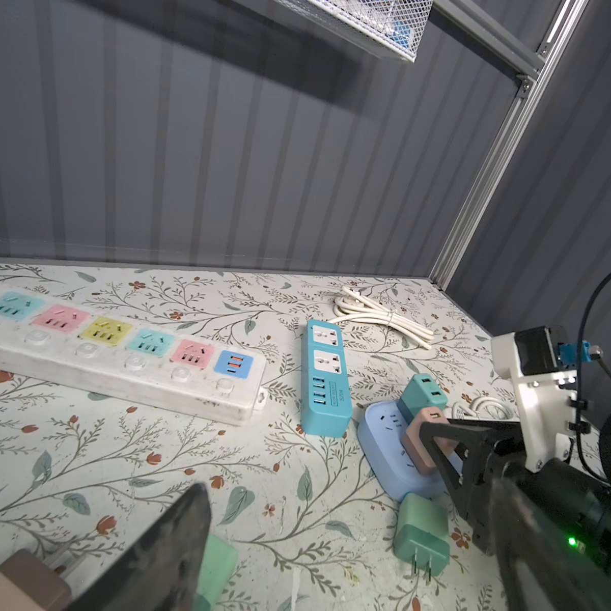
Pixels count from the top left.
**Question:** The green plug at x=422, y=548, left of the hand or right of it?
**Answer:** right

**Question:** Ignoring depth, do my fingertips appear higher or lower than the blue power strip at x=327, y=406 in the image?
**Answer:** lower

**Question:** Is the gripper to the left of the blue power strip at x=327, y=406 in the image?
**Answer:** no

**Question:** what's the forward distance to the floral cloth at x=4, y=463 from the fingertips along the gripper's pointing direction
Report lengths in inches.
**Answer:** 4.6 in

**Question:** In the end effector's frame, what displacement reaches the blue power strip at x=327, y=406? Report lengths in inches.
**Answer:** left 0.8 in, down 6.4 in, forward 8.5 in

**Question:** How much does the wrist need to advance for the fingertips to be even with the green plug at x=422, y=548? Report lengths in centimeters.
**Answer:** 10.7 cm

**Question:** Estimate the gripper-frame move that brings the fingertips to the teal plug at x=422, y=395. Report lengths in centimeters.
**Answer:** right 8.0 cm, down 15.4 cm, forward 22.1 cm

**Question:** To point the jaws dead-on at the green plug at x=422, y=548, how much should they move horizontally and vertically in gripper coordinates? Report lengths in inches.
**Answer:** right 2.4 in, down 8.1 in

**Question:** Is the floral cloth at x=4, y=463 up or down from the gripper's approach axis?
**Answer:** down

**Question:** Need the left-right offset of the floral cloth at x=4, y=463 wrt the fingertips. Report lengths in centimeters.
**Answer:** left 25.1 cm

